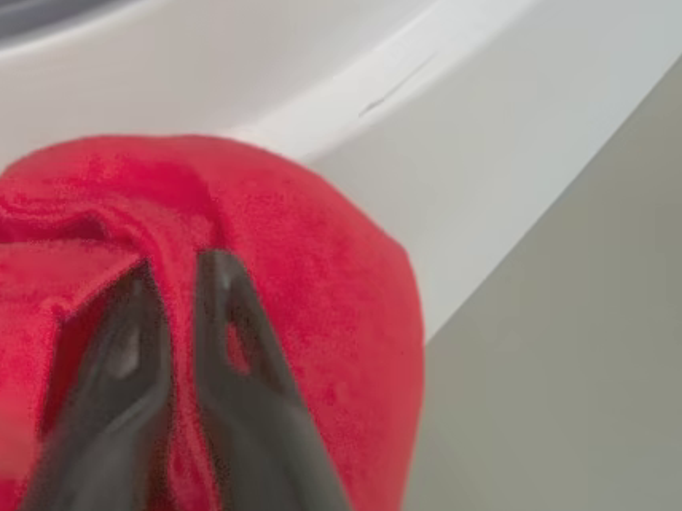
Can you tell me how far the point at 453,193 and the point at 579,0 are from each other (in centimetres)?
8.8

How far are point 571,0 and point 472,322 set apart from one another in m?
0.47

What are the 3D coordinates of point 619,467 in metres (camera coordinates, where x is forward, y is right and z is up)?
(0.671, 0.213, -0.166)

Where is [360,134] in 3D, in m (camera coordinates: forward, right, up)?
(0.265, 0.006, 0.040)

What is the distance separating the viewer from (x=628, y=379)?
0.75 meters

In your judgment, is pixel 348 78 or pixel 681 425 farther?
pixel 681 425

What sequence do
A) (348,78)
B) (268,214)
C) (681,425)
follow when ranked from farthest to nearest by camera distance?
(681,425)
(348,78)
(268,214)

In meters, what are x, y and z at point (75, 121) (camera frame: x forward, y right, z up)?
(0.237, -0.084, 0.042)

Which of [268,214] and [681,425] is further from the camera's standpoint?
[681,425]

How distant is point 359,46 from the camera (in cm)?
25.0

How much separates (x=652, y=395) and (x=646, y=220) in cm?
26.4

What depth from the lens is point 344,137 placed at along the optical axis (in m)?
0.26

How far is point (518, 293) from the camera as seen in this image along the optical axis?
0.76m

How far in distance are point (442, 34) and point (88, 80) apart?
111 mm

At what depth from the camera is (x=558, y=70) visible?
276 millimetres

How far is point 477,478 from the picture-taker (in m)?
0.60

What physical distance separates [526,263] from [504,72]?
21.57 inches

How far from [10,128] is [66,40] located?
1.44 inches

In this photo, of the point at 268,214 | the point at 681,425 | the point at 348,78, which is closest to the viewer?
the point at 268,214

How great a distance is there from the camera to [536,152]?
1.023 ft

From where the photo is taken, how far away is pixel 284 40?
242 mm

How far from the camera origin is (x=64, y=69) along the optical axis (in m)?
0.22
